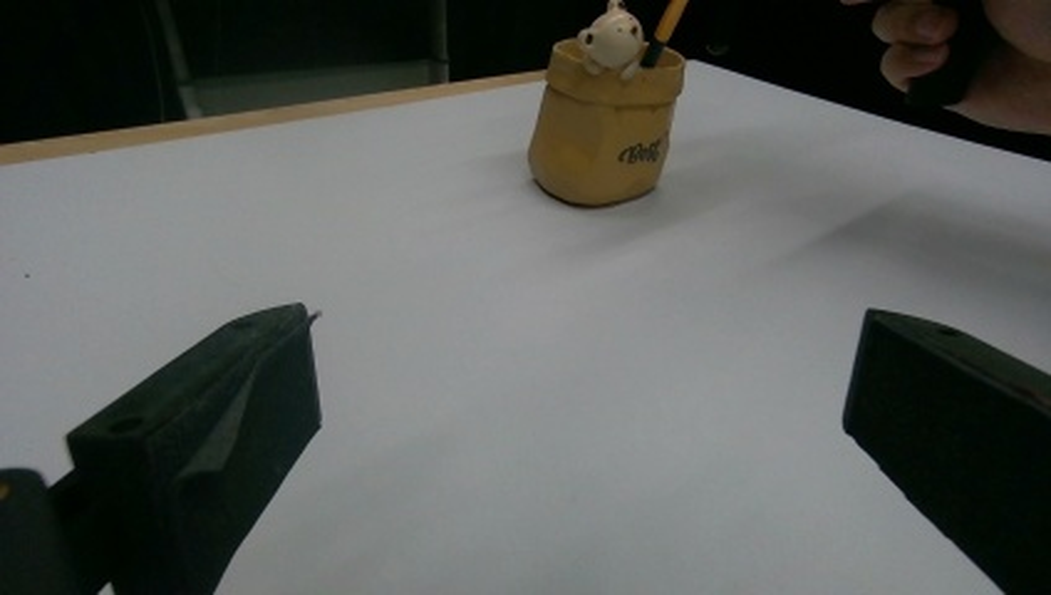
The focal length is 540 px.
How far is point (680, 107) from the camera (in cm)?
48.5
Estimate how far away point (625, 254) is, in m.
0.278
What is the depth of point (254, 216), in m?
0.283
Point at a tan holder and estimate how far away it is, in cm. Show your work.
Location: (603, 120)
Opposite edges: (540, 109), (669, 137)
Size in the image = sqrt((669 - 540)^2 + (137 - 109)^2) = 132 px
Physical size ≈ 7.6 cm
Depth = focal length * physical size / size in the image = 540 * 7.6 / 132 = 31.1 cm
